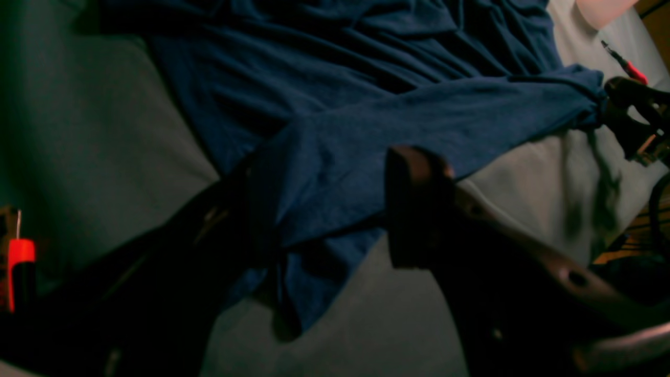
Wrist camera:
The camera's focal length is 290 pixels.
far object the point at x=114, y=212 vs the point at x=367, y=349: the point at x=367, y=349
estimated depth of the point at x=321, y=120: 22 cm
the point at x=403, y=32 distance from viewpoint: 28 cm
the point at x=172, y=163 z-depth: 17 cm
